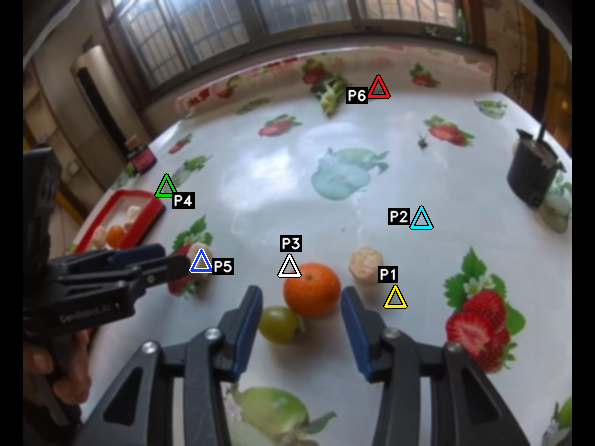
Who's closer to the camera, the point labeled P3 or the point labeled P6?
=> the point labeled P3
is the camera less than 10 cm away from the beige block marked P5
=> no
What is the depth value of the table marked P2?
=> 16.7 cm
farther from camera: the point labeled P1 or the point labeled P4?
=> the point labeled P4
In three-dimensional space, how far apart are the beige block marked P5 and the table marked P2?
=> 18.9 cm
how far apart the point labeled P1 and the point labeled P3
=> 8.3 cm
